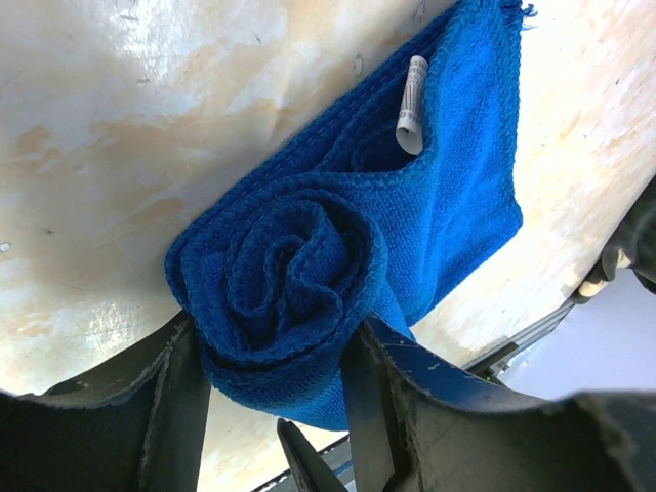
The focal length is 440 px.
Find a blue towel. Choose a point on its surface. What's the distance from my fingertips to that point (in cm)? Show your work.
Where the fingertips would meet: pixel (274, 303), depth ≈ 14.9 cm
Blue towel: pixel (347, 235), depth ≈ 12.7 cm
Ahead = object depth − fingertip depth = 12.7 − 14.9 = -2.2 cm
Right of the fingertips ≈ 2.1 cm
Down from the fingertips ≈ -2.2 cm
Distance = √(ahead² + right² + down²) = √((-2.2)² + 2.1² + (-2.2)²) = 3.8 cm
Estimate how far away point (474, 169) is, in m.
0.165
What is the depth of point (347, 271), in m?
0.128
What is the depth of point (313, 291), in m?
0.120
